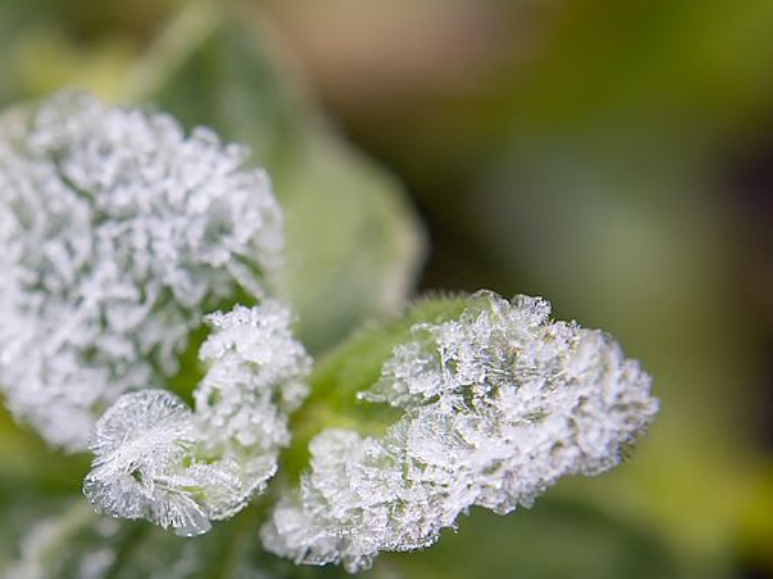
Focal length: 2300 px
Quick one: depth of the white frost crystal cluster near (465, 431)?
70 millimeters
